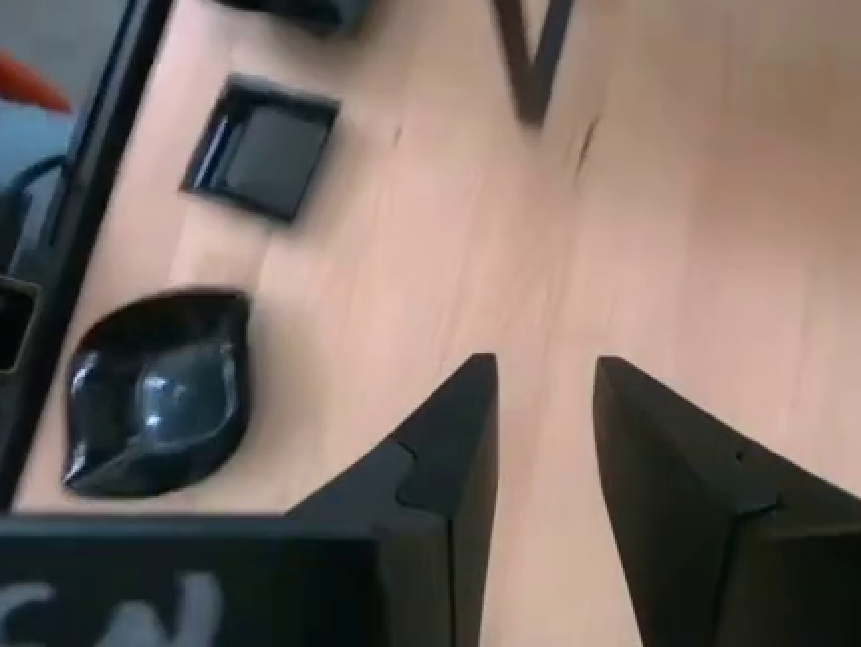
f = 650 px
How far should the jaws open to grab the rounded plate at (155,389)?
A gripper closing on the rounded plate at (155,389) needs an opening of about 0.08 m.

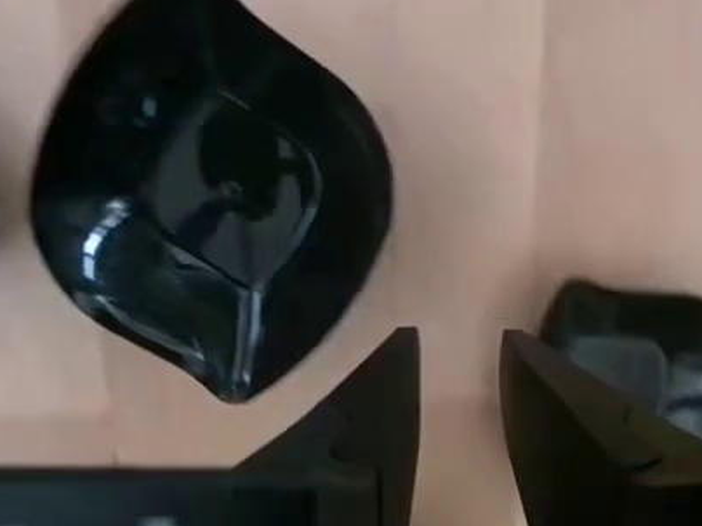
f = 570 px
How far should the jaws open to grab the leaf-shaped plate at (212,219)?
A gripper closing on the leaf-shaped plate at (212,219) needs an opening of about 0.09 m.

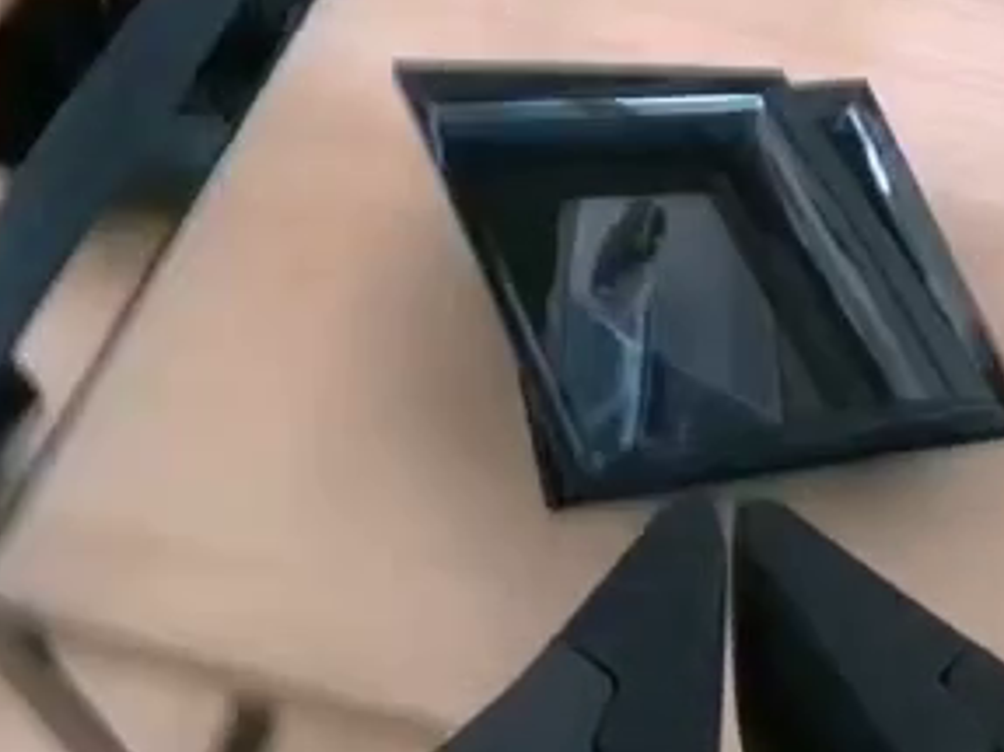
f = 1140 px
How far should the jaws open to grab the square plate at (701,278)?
A gripper closing on the square plate at (701,278) needs an opening of about 0.06 m.

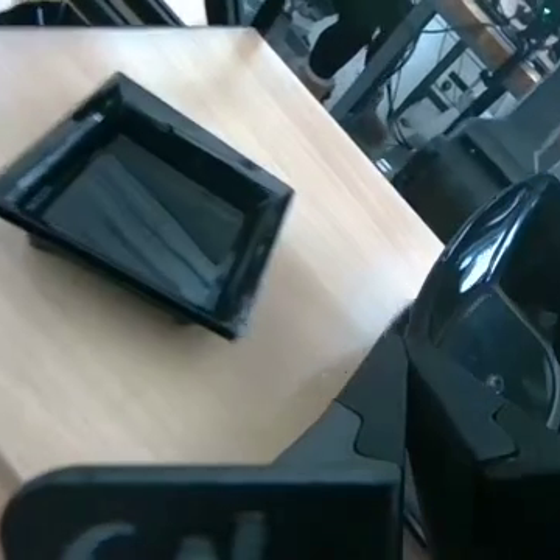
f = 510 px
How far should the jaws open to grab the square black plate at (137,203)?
A gripper closing on the square black plate at (137,203) needs an opening of about 0.06 m.

